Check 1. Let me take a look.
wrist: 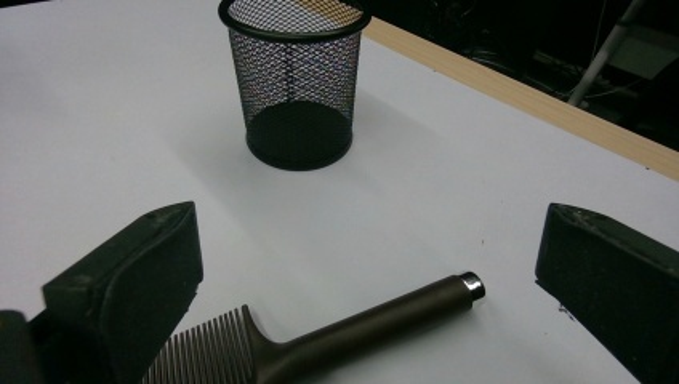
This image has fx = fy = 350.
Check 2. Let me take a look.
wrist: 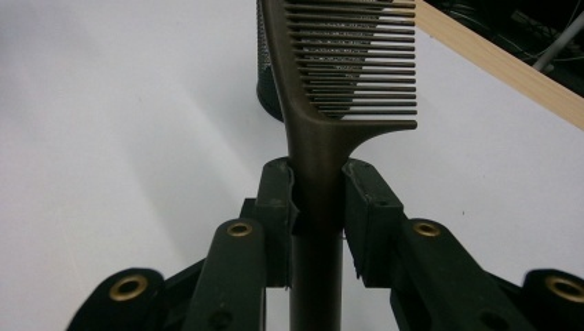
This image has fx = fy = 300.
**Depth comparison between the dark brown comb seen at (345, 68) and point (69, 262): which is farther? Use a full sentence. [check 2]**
Of the dark brown comb seen at (345, 68) and point (69, 262), the one sitting further away is point (69, 262).

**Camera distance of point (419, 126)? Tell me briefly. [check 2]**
Point (419, 126) sits 9.9 in from the camera.

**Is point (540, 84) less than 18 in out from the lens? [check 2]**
Yes

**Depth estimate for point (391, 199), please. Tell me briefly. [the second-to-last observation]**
Measured from the camera, point (391, 199) is 9.3 in away.

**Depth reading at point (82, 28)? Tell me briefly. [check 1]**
The camera sees point (82, 28) at a depth of 15.5 in.

